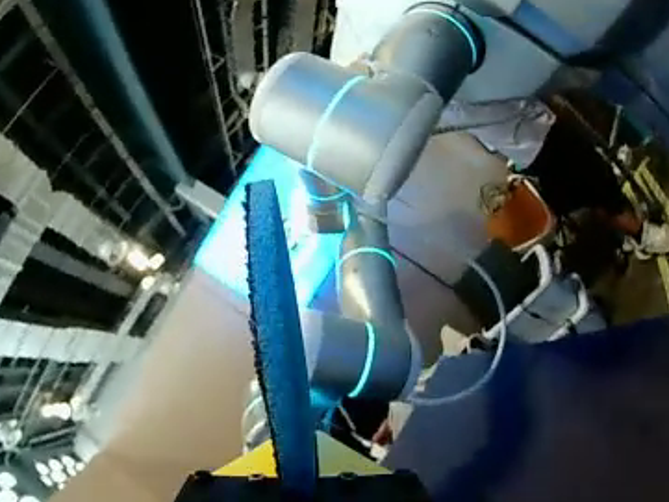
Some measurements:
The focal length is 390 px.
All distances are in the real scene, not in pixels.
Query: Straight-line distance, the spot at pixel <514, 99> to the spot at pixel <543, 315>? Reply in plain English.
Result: The distance separating the spot at pixel <514, 99> and the spot at pixel <543, 315> is roughly 1.16m.
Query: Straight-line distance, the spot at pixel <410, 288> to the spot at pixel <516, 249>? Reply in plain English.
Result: The distance separating the spot at pixel <410, 288> and the spot at pixel <516, 249> is roughly 0.68m.
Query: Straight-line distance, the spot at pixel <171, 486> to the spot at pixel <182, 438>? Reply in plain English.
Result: The distance separating the spot at pixel <171, 486> and the spot at pixel <182, 438> is roughly 0.37m.
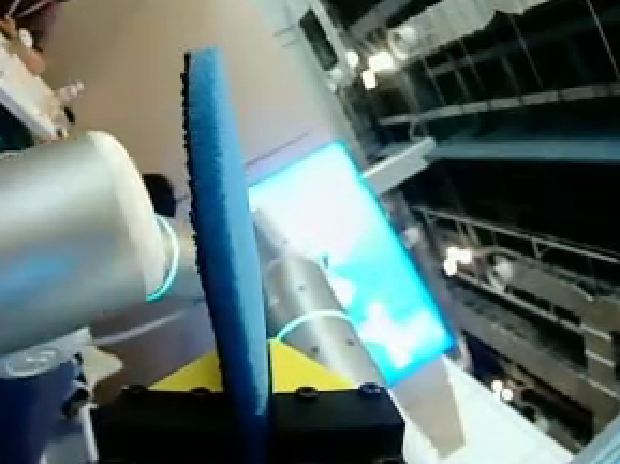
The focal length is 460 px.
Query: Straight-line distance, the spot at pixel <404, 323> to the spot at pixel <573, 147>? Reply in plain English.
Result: The distance separating the spot at pixel <404, 323> and the spot at pixel <573, 147> is roughly 4.45m.
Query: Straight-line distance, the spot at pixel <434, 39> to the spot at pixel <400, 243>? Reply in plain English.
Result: The distance separating the spot at pixel <434, 39> and the spot at pixel <400, 243> is roughly 5.12m.
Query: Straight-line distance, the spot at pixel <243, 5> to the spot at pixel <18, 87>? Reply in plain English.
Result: The distance separating the spot at pixel <243, 5> and the spot at pixel <18, 87> is roughly 1.27m.
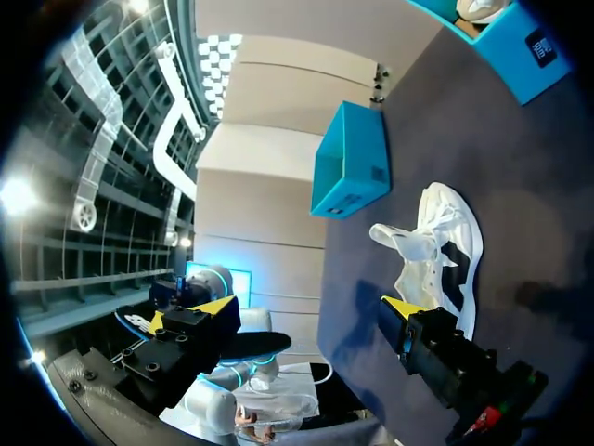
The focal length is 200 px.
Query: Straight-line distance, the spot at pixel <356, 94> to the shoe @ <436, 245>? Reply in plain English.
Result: The distance separating the spot at pixel <356, 94> and the shoe @ <436, 245> is roughly 2.48m.
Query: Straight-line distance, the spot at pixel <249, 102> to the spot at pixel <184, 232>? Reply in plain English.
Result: The distance separating the spot at pixel <249, 102> and the spot at pixel <184, 232> is roughly 5.50m.
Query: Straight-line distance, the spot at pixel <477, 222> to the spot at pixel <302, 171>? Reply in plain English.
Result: The distance separating the spot at pixel <477, 222> and the spot at pixel <302, 171> is roughly 1.75m.
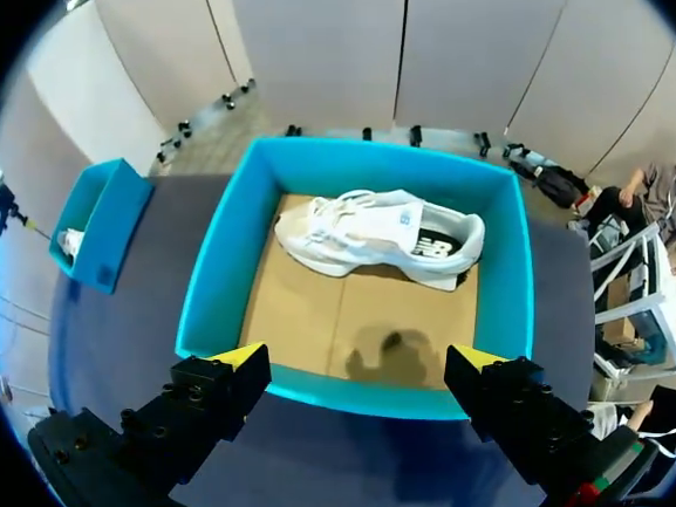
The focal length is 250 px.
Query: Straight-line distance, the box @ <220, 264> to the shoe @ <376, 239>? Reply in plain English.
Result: The distance separating the box @ <220, 264> and the shoe @ <376, 239> is roughly 0.19m.
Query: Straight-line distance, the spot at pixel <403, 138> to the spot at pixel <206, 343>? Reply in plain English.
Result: The distance separating the spot at pixel <403, 138> and the spot at pixel <206, 343> is roughly 1.61m.
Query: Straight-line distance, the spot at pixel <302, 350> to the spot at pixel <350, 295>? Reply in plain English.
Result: The distance separating the spot at pixel <302, 350> and the spot at pixel <350, 295> is roughly 0.11m.
